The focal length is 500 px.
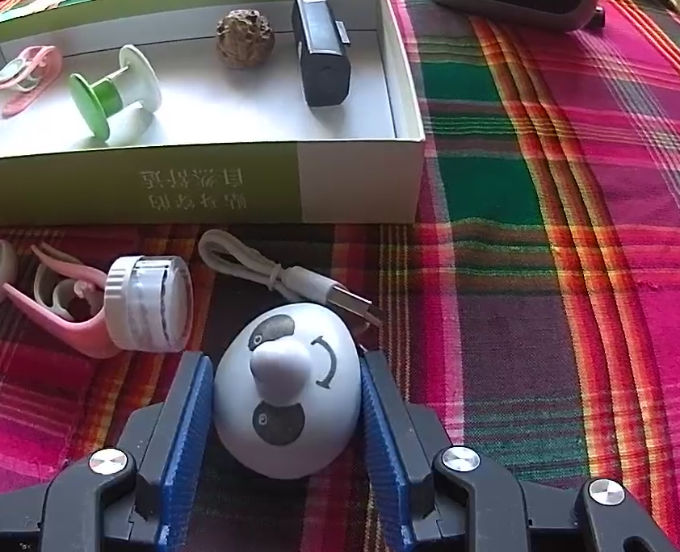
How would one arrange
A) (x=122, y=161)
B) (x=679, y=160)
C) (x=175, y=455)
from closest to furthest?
1. (x=175, y=455)
2. (x=122, y=161)
3. (x=679, y=160)

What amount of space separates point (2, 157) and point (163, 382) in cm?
9.4

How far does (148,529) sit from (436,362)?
9.2 centimetres

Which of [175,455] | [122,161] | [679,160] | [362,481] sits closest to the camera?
[175,455]

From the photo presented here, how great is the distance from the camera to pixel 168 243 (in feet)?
0.531

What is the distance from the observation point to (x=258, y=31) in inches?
8.29

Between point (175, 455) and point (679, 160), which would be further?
point (679, 160)

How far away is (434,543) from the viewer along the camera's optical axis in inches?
2.72

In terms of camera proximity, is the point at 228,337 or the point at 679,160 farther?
the point at 679,160

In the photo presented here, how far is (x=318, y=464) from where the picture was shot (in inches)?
4.37

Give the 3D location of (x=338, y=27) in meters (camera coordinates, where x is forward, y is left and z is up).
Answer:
(0.209, -0.002, 0.114)

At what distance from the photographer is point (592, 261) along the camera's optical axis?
15.8 centimetres

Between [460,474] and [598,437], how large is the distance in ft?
0.225

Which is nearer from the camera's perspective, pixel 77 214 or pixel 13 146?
pixel 77 214

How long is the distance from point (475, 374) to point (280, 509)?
0.064m

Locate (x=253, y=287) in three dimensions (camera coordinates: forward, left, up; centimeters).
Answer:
(15.2, 2.7, -0.4)

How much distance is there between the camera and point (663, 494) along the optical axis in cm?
11.0

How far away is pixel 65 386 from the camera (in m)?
0.130

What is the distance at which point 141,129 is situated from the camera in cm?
19.9

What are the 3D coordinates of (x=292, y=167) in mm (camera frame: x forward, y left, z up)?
(143, 14, 32)

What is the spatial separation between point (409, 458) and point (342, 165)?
89 millimetres

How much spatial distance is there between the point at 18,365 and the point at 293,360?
95 mm

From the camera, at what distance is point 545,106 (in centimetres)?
20.9
